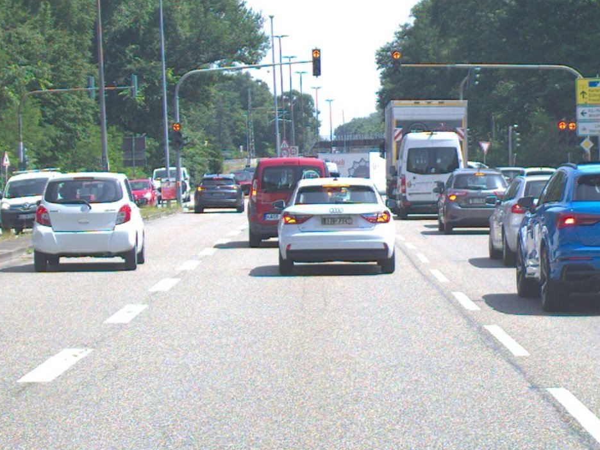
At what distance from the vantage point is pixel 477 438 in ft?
40.6

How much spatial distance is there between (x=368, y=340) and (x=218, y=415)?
5928 millimetres

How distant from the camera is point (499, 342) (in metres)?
19.1

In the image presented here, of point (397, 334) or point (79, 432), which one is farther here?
point (397, 334)

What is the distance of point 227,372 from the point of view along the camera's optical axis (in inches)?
647

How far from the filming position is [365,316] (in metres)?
22.4

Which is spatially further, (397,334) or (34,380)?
(397,334)

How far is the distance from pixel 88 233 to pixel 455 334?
14597 millimetres

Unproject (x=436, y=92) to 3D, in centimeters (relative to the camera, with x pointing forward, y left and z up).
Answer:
(7445, -463, 446)

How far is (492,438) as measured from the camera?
12381 mm

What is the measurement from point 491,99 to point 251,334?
5533cm

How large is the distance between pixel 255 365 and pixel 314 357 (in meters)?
0.71

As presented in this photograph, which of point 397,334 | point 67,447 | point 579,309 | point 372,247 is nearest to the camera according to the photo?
point 67,447

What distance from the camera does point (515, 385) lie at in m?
15.4

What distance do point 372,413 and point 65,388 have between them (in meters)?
2.62

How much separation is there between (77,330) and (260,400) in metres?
6.60

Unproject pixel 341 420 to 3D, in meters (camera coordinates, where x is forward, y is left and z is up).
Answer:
(13.30, -0.25, -1.17)

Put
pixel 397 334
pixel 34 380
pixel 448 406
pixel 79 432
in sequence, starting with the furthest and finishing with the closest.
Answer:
pixel 397 334
pixel 34 380
pixel 448 406
pixel 79 432

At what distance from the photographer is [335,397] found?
14610 millimetres

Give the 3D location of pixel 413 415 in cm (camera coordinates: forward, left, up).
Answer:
(1348, -70, -116)

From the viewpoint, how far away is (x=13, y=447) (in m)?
12.0

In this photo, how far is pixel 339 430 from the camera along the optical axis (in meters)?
12.8
